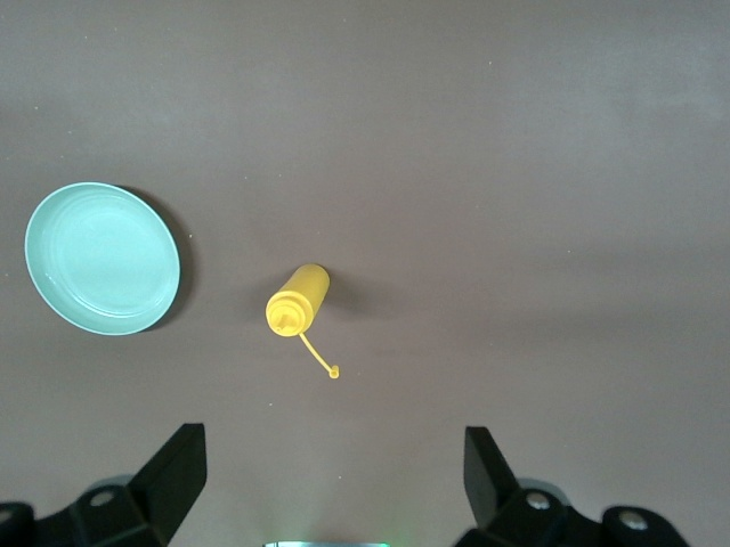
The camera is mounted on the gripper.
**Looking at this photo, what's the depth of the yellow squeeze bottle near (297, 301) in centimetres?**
approximately 43.3 cm

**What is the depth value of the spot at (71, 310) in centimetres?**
approximately 58.4 cm

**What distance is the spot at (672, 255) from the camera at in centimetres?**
approximately 54.7 cm

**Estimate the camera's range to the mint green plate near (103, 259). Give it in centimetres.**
approximately 57.5 cm

